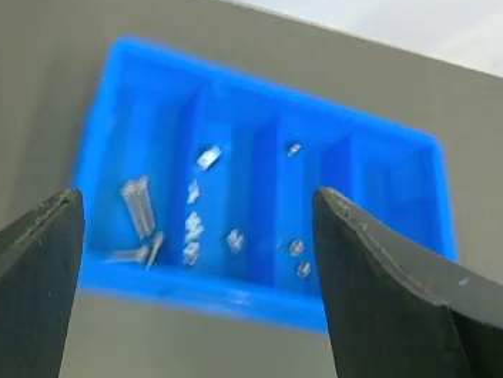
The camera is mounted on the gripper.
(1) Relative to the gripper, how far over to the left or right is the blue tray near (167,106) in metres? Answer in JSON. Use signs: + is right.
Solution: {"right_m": -0.028}
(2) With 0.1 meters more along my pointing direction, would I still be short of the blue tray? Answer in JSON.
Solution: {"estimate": true}
